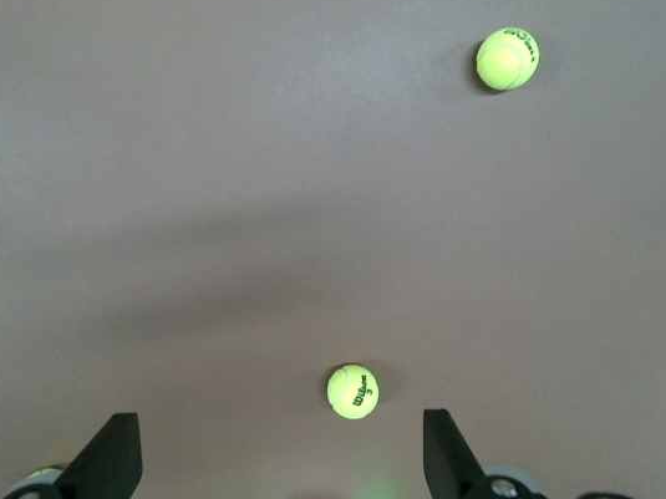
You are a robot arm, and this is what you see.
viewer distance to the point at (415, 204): 24.6 inches.
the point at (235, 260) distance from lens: 24.9 inches.
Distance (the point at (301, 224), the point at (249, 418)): 11.6 inches.
